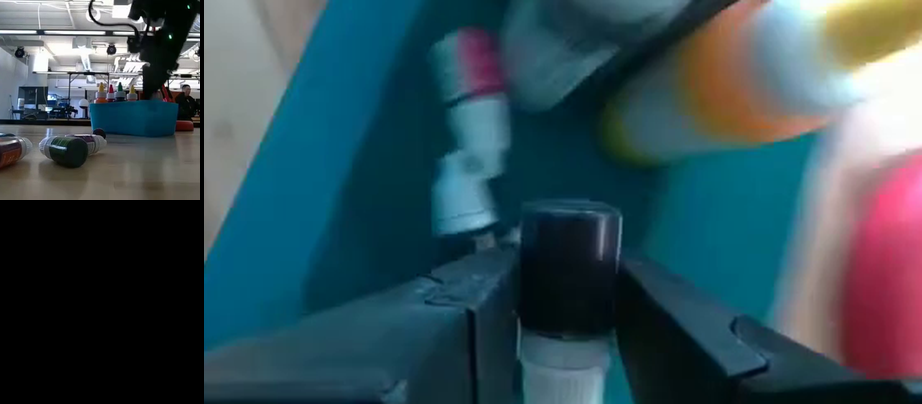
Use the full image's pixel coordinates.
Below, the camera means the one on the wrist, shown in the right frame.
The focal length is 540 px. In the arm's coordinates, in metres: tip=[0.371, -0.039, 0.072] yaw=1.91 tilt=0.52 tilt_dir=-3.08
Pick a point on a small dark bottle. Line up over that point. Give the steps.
Small dark bottle: at (568, 266)
Spot straight below the gripper: (572, 266)
Gap right in the picture ~ -0.005 m
Gap up in the picture ~ 0.001 m
Picture right, in the arm's axes = (cos(yaw), sin(yaw)) = (cos(1.91), sin(1.91)) = (-0.333, 0.943)
Picture up, in the arm's axes = (-sin(yaw), cos(yaw)) = (-0.943, -0.333)
Move = gap right * picture right + gap up * picture up = -0.005 * (-0.333, 0.943) + 0.001 * (-0.943, -0.333) = (0.001, -0.005) m
New position = tip + move = (0.371, -0.039) + (0.001, -0.005) = (0.372, -0.044) m
Distance to move = sqrt(0.001**2 + (-0.005)**2) = 0.005 m
Lined up to begin with (within 0.02 m)? 0.005 < 0.02, so yes
